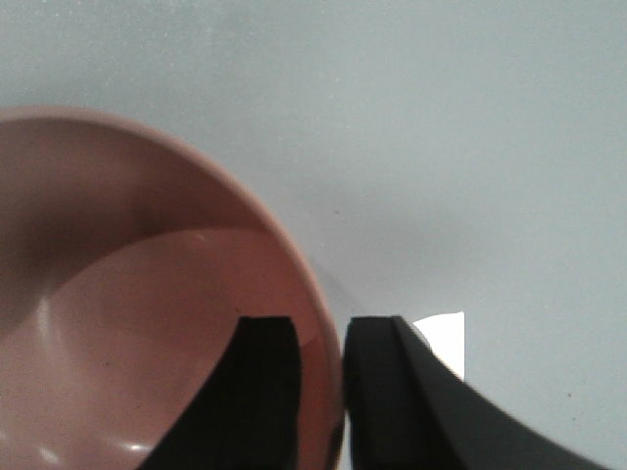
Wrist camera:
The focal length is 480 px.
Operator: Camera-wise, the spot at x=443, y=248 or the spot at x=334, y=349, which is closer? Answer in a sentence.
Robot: Of the spot at x=443, y=248 and the spot at x=334, y=349, the camera is closer to the spot at x=334, y=349.
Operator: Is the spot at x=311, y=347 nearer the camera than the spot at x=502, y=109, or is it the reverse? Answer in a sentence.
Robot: Between the spot at x=311, y=347 and the spot at x=502, y=109, the lens is nearest to the spot at x=311, y=347.
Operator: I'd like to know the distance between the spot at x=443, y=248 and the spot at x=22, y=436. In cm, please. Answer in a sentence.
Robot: The spot at x=443, y=248 and the spot at x=22, y=436 are 15 cm apart.
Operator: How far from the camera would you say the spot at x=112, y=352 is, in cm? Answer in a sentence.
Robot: The camera sees the spot at x=112, y=352 at a depth of 17 cm.
